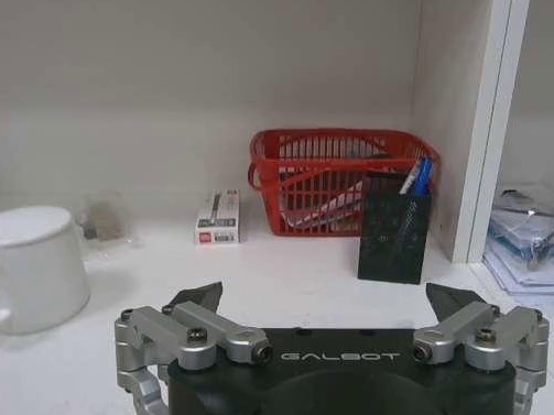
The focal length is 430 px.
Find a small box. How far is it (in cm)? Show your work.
Position in the image: (218, 216)
Opposite edges: (197, 217), (239, 217)
Size in the image = 239 − 197 = 42 px
Physical size ≈ 5.8 cm
Distance = focal length × physical size ÷ size in the image = 430 × 5.8 ÷ 42 = 59.4 cm
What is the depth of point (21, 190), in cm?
72.0
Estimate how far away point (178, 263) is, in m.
0.52
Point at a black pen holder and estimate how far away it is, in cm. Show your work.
Position in the image: (394, 235)
Opposite edges: (391, 282), (399, 173)
Size in the image = √((399 − 391)² + (282 − 173)²) = 109 px
Physical size ≈ 13.0 cm
Distance = focal length × physical size ÷ size in the image = 430 × 13.0 ÷ 109 = 51.3 cm
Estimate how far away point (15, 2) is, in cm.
61.8
